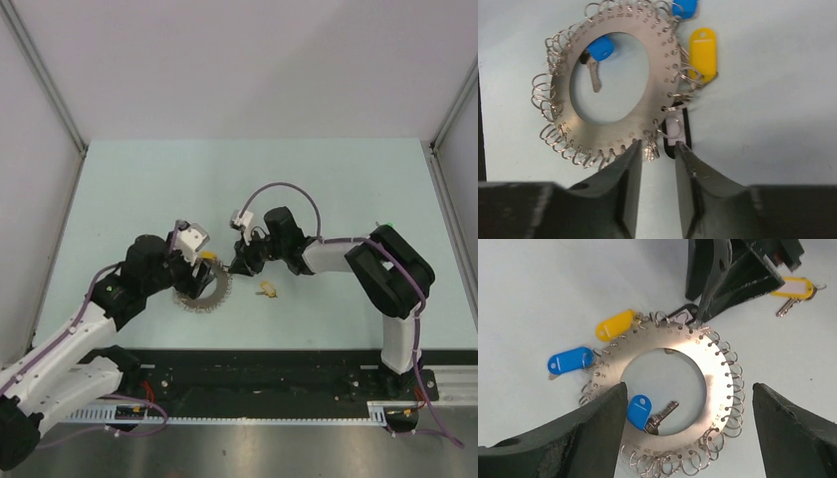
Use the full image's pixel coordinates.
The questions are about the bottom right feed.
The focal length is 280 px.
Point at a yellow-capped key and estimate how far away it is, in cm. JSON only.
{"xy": [616, 324], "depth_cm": 28.9}
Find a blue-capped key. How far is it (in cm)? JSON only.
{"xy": [569, 361], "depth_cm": 28.2}
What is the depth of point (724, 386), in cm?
27.9
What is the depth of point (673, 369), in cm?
28.7
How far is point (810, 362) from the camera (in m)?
0.287
